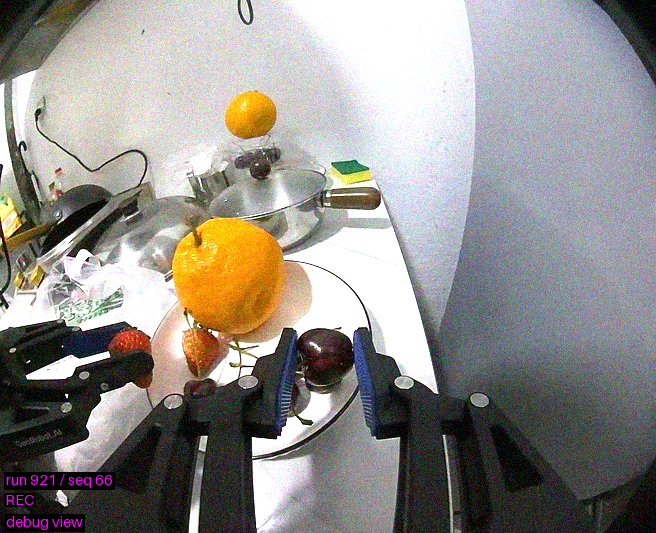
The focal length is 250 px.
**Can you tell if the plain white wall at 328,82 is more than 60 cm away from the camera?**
No

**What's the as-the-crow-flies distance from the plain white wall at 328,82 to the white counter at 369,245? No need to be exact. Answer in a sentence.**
The segment joining the plain white wall at 328,82 and the white counter at 369,245 has a length of 40 cm.

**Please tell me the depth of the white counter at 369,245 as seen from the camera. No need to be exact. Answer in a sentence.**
From the lens, the white counter at 369,245 is about 31 cm away.

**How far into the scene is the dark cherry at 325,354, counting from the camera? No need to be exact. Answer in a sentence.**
The camera depth at the dark cherry at 325,354 is 11 cm.

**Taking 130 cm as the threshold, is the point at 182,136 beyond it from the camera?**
No

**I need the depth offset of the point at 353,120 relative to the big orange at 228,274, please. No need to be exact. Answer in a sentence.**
Depth-wise, the point at 353,120 exceeds the big orange at 228,274 by 33 cm.

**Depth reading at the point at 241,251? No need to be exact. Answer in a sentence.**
The distance from the camera to the point at 241,251 is 17 cm.

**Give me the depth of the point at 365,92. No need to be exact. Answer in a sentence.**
The camera sees the point at 365,92 at a depth of 44 cm.

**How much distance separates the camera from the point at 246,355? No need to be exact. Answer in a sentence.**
The distance from the camera to the point at 246,355 is 19 cm.

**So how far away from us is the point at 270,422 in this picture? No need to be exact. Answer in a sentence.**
From the viewpoint of this photo, the point at 270,422 is 6 cm away.

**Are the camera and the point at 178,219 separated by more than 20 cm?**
Yes

